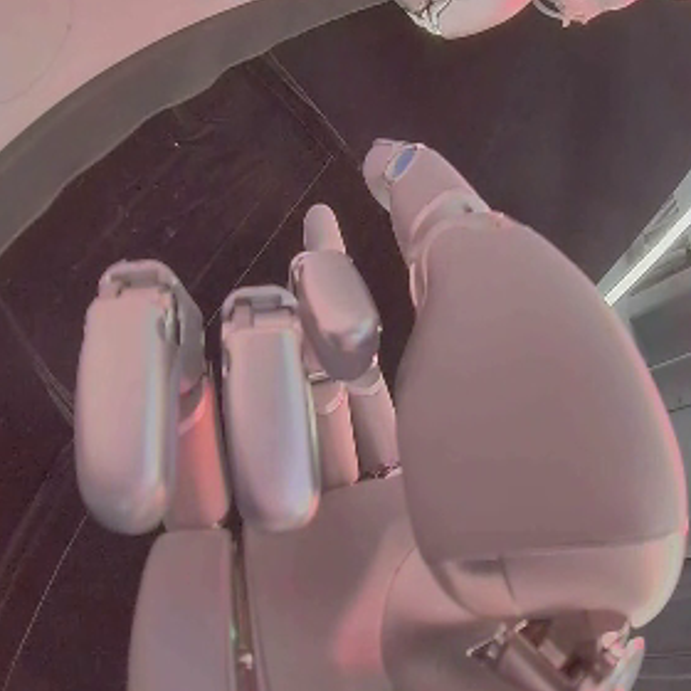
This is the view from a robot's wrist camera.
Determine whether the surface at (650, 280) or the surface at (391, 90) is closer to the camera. surface at (391, 90)
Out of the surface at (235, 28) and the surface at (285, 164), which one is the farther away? surface at (285, 164)
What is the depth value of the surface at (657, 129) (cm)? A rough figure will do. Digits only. 64
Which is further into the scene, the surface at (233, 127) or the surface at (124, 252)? surface at (233, 127)
